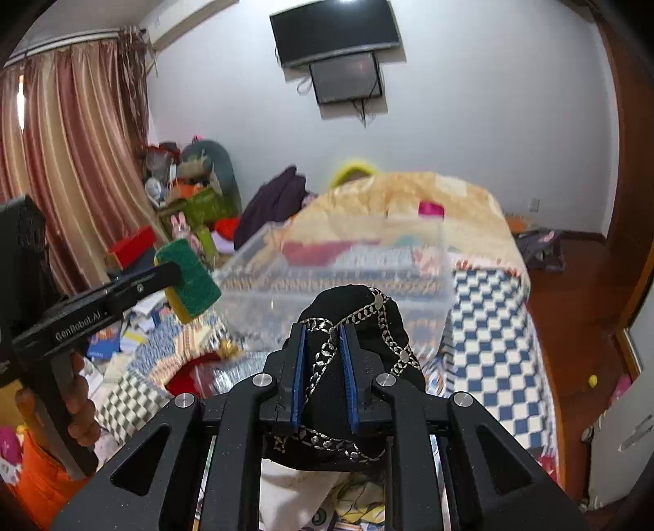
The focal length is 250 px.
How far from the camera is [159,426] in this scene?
0.050 meters

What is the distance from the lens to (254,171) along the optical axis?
172.9cm

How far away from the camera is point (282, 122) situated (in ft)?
4.806

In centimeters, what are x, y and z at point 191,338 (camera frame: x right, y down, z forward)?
(-18.3, 9.6, 32.1)

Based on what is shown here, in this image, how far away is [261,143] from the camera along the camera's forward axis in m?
1.582

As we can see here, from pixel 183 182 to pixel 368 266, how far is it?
5.818ft

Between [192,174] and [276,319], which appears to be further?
[192,174]

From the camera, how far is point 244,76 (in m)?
1.304

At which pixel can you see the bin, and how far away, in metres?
(348,270), 0.370 metres

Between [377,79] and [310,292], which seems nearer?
[310,292]

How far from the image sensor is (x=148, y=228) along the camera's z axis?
3.449ft

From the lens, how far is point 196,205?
1.518m

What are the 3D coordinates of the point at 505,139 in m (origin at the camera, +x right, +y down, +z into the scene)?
(1.161, -0.822, 1.097)

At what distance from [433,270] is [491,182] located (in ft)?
4.881

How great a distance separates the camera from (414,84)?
1104 mm

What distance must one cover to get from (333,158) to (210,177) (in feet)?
2.962

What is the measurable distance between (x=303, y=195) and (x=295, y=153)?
2.370 ft

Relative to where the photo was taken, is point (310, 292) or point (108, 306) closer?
point (108, 306)
